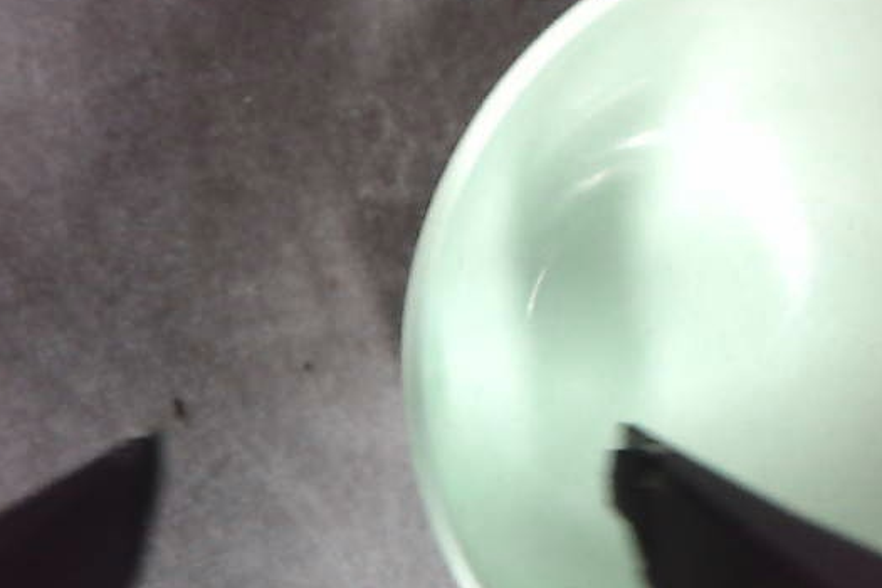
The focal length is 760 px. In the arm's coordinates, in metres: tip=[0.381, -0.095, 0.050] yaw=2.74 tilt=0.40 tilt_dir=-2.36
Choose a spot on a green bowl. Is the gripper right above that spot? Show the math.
Green bowl: at (666, 246)
Going straight down, the gripper lands at: (388, 452)
Offset right in the picture ≈ 0.073 m
Offset up in the picture ≈ 0.040 m
Picture right, in the arm's axes = (cos(yaw), sin(yaw)) = (cos(2.74), sin(2.74)) = (-0.920, 0.391)
Picture up, in the arm's axes = (-sin(yaw), cos(yaw)) = (-0.391, -0.920)
Move = offset right · picture right + offset up · picture up = 0.073 · (-0.920, 0.391) + 0.040 · (-0.391, -0.920) = (-0.083, -0.008) m
Goal = tip + move = (0.381, -0.095) + (-0.083, -0.008) = (0.298, -0.103) m
Distance to move = √((-0.083)² + (-0.008)²) = 0.083 m
Lined up (within 0.02 m)? 0.083 ≥ 0.02, so no
